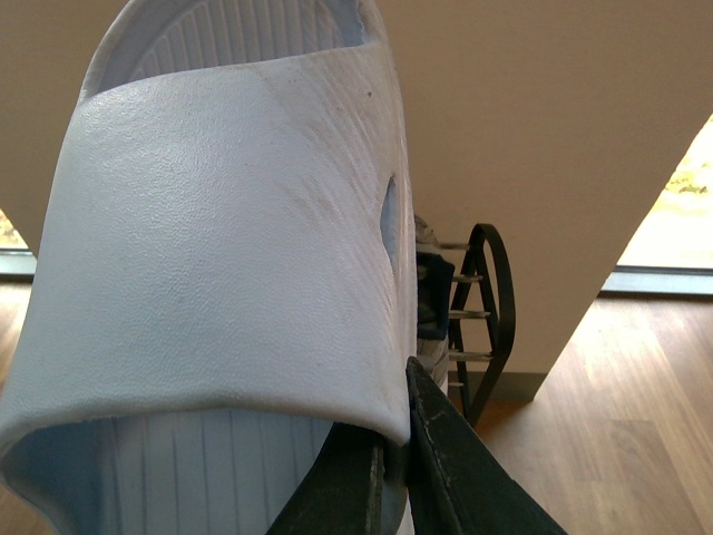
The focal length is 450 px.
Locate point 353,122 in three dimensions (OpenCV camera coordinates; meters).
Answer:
(-0.001, -0.030, 0.090)

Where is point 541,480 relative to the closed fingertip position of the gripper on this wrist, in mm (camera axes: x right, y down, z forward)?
(321, 347, 680)

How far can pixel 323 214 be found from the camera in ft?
0.255

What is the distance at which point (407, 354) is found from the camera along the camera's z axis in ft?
0.302

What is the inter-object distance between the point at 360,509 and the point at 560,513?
85.6 cm

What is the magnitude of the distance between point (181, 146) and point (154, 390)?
0.043 metres

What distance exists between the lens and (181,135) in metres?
0.080

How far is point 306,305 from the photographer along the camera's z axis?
70 millimetres

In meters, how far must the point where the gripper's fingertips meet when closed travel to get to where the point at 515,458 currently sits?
0.824

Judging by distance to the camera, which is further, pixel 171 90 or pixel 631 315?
pixel 631 315

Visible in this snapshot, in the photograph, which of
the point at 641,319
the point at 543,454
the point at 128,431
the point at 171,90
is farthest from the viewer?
the point at 641,319

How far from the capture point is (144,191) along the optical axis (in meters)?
0.076

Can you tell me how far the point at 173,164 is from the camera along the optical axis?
0.077 meters

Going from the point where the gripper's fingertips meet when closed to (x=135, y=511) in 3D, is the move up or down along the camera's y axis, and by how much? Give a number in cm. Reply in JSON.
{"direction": "down", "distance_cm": 4.0}

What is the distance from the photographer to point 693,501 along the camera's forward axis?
76.8 centimetres

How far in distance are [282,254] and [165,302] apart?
0.75 inches

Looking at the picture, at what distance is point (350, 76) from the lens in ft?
0.302

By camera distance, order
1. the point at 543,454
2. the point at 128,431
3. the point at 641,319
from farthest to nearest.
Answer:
1. the point at 641,319
2. the point at 543,454
3. the point at 128,431

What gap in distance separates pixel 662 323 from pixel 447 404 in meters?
1.200

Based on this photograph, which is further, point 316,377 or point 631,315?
point 631,315

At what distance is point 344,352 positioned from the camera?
7.0 cm

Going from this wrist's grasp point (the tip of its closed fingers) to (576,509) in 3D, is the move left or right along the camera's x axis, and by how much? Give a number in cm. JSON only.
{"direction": "right", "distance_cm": 36.7}

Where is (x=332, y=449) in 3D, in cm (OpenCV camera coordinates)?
(-0.4, 2.7, 6.6)

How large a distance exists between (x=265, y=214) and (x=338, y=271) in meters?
0.015

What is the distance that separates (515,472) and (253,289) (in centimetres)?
85.7

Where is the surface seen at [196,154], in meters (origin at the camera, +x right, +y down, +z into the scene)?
(-0.028, -0.021, 0.078)
